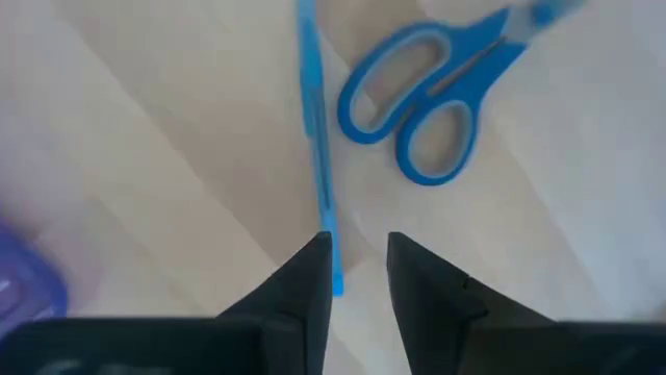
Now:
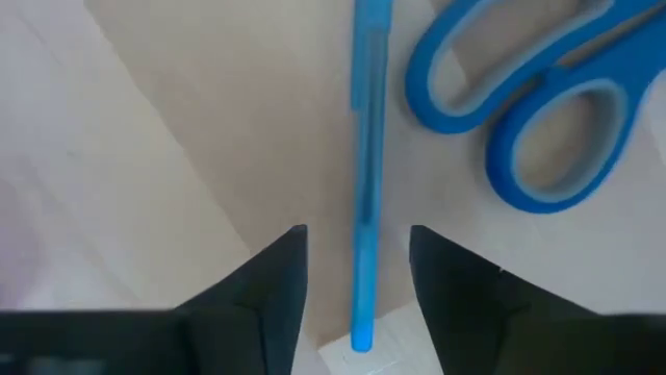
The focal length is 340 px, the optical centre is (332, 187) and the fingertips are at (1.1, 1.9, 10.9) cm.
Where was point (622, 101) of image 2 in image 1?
[468, 112]
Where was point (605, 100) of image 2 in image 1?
[458, 112]
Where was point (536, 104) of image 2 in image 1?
[417, 119]
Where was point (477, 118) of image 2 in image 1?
[384, 132]
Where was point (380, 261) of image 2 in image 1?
[339, 234]
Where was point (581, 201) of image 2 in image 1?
[456, 175]
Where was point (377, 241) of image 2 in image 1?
[336, 220]
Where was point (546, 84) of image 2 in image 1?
[422, 107]
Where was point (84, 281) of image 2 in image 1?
[138, 286]
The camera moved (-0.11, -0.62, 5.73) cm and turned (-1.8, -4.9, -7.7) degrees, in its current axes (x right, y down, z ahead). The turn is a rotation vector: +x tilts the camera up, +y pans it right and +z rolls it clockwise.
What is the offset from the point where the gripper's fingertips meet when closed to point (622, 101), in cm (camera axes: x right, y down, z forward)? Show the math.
In image 1: (468, 112)
Lens distortion: small
Corrected for the turn = (468, 112) rotated by (1.8, 4.9, 7.7) degrees = (514, 119)
Parallax in x = 514 − 622 = -108 px
Pixels from centre = 514 − 332 = 182 px
Depth = (focal length × move right − pixels from centre × move ahead) / parallax = (340 × (-0.11) − 182 × 5.73) / (-108) = (-37.4 − 1042.86) / (-108) = -1080.26 / (-108) = 10.0 cm
Right of the camera ≈ 8.7 cm
Down from the camera ≈ -2.6 cm
From the fingertips = (right, down, depth) − fingertips = (8.7, -2.6, 10.0) − (1.1, 1.9, 10.9) = (7.6, -4.5, -0.9) cm
Between the fingers? no
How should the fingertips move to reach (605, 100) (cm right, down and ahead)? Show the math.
In image 1: (458, 112)
Lens distortion: small
Corrected for the turn = (458, 112) rotated by (1.8, 4.9, 7.7) degrees = (503, 118)
Parallax in x = 503 − 605 = -102 px
Pixels from centre = 503 − 332 = 171 px
Depth = (focal length × move right − pixels from centre × move ahead) / parallax = (340 × (-0.11) − 171 × 5.73) / (-102) = (-37.4 − 979.83) / (-102) = -1017.23 / (-102) = 10.0 cm
Right of the camera = (x − centre x) × depth / focal length = (605 − 332) × 10.0 / 340 = 8.0 cm
Down from the camera = (y − centre y) × depth / focal length = (100 − 187) × 10.0 / 340 = -2.6 cm
From the fingertips = (right, down, depth) − fingertips = (8.0, -2.6, 10.0) − (1.1, 1.9, 10.9) = (6.9, -4.5, -0.9) cm
Between the fingers? no
